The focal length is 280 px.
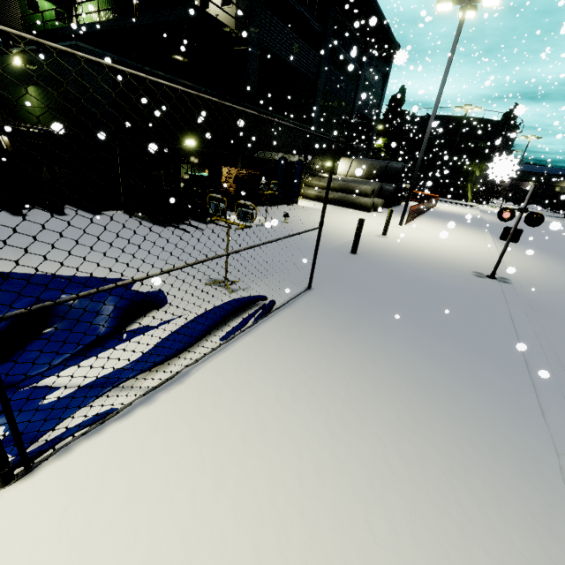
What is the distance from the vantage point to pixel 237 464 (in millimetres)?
2561

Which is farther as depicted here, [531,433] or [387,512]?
[531,433]

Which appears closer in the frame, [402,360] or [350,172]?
[402,360]

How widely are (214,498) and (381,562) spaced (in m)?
1.32

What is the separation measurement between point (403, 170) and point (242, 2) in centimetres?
1750

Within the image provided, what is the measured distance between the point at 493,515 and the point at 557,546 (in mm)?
451

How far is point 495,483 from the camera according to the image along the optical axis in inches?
107

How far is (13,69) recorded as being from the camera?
11414mm

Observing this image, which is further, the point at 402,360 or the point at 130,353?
the point at 402,360

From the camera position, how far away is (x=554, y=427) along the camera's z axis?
3.45 m

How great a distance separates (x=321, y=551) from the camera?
2064 mm

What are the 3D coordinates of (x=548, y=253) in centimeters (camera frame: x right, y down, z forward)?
(1474, -159, 1564)

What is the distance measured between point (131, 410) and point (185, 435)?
2.20 feet

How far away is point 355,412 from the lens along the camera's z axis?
3285 mm

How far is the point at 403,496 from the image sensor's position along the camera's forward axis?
2.49 metres

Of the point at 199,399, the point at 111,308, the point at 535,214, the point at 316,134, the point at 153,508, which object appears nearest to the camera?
the point at 153,508

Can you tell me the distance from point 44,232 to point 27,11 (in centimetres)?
2173

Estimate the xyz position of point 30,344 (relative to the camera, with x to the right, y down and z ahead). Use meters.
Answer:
(-3.27, 0.81, 3.67)

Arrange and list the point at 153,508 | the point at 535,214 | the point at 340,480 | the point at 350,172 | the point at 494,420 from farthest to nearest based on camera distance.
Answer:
the point at 350,172, the point at 535,214, the point at 494,420, the point at 340,480, the point at 153,508

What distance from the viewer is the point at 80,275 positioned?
5.78 m

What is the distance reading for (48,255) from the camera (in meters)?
6.47

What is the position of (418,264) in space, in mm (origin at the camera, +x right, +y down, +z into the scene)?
(4492, -596, 9305)

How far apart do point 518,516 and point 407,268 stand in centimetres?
691
